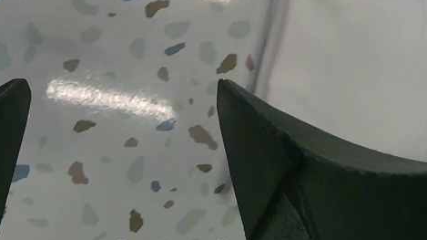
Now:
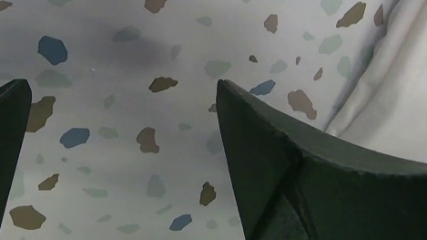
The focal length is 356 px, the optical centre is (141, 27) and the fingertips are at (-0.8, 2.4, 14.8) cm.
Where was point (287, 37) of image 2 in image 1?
[178, 84]
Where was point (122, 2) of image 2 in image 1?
[46, 65]
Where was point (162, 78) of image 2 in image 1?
[83, 121]
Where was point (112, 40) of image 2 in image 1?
[41, 93]
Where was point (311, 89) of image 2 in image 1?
[208, 124]
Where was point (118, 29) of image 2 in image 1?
[45, 85]
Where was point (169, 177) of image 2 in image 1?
[100, 206]
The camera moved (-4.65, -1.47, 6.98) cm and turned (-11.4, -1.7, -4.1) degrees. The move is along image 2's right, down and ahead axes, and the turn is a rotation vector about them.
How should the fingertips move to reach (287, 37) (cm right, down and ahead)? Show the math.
In image 1: (178, 84)
Lens distortion: small
With the camera's turn undone = (178, 84) rotated by (11.4, 1.7, 4.1) degrees = (187, 16)
Shift in x = 187 - 287 = -100 px
Pixels from centre = 187 - 141 = 46 px
Depth = (focal length * move right - pixels from centre * move ahead) / shift = (356 * (-4.65) - 46 * 6.98) / (-100) = (-1655.4 - 321.08) / (-100) = -1976.48 / (-100) = 19.8 cm
Right of the camera = (x - centre x) * depth / focal length = (287 - 141) * 19.8 / 356 = 8.1 cm
Down from the camera = (y - centre y) * depth / focal length = (37 - 27) * 19.8 / 356 = 0.6 cm
From the fingertips = (right, down, depth) - fingertips = (8.1, 0.6, 19.8) - (-0.8, 2.4, 14.8) = (8.9, -1.8, 5.0) cm
Between the fingers? no
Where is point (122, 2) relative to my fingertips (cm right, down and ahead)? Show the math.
In image 1: (46, 65)
Lens distortion: small
With the camera's turn undone = (46, 65) rotated by (11.4, 1.7, 4.1) degrees = (57, -13)
Shift in x = 57 - 122 = -65 px
Pixels from centre = 57 - 141 = -84 px
Depth = (focal length * move right - pixels from centre * move ahead) / shift = (356 * (-4.65) - (-84) * 6.98) / (-65) = (-1655.4 - (-586.32)) / (-65) = -1069.08 / (-65) = 16.4 cm
Right of the camera = (x - centre x) * depth / focal length = (122 - 141) * 16.4 / 356 = -0.9 cm
Down from the camera = (y - centre y) * depth / focal length = (2 - 27) * 16.4 / 356 = -1.2 cm
From the fingertips = (right, down, depth) - fingertips = (-0.9, -1.2, 16.4) - (-0.8, 2.4, 14.8) = (-0.1, -3.6, 1.6) cm
Between the fingers? no
